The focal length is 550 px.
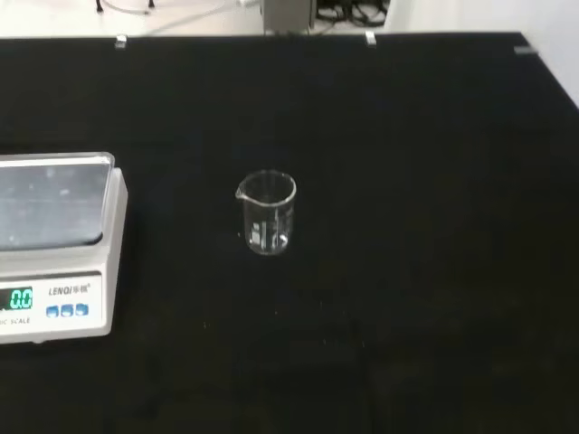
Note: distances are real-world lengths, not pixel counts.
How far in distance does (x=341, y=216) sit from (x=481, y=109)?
0.382 metres

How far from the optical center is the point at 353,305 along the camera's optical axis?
69.1 centimetres

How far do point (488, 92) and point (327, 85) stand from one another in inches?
11.63

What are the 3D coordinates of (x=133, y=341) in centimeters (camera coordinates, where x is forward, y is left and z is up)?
(64.1, 18.3, -14.3)

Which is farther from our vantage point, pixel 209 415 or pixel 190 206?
pixel 190 206

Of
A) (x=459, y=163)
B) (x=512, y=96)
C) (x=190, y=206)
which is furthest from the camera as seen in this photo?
(x=512, y=96)

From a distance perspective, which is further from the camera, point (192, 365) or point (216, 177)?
point (216, 177)

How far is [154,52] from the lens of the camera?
3.489 ft

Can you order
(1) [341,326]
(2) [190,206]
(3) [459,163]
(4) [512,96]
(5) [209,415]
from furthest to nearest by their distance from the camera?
(4) [512,96], (3) [459,163], (2) [190,206], (1) [341,326], (5) [209,415]

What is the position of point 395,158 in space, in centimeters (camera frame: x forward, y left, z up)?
(88.6, -16.6, 9.5)

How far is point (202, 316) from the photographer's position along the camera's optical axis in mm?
667

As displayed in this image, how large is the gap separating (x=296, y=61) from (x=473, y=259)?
537mm

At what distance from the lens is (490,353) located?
25.80 inches

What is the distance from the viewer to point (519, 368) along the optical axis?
64.4 centimetres

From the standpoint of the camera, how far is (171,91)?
98.1 centimetres

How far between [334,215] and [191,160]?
9.54 inches

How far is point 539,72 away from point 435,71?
0.204m

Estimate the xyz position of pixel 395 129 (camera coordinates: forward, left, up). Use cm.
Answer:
(93.8, -17.6, 15.0)

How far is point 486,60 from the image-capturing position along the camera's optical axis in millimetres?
1106

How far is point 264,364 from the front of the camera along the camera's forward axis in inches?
24.78

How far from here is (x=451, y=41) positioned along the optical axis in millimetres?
1149

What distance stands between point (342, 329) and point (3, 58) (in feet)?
2.666
